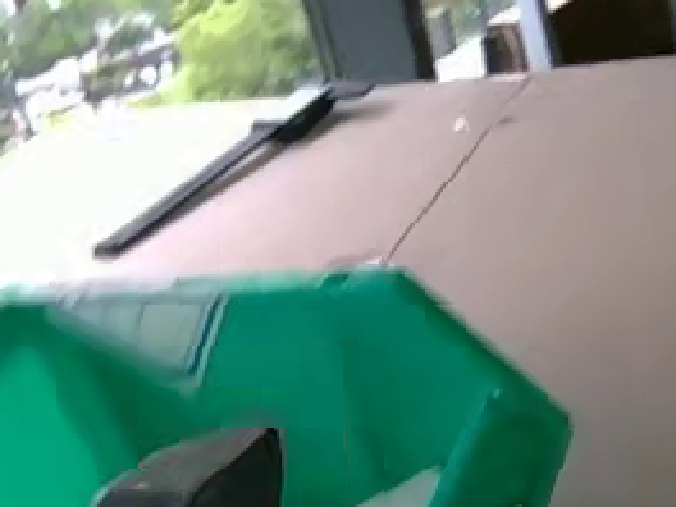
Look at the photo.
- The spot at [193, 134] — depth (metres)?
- 0.758m
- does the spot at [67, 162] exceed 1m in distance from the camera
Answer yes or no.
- no
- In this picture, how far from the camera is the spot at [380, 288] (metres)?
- 0.261m
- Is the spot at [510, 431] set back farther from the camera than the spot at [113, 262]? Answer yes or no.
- no
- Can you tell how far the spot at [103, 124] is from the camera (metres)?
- 0.859m
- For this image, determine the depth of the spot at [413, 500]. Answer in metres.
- 0.268m
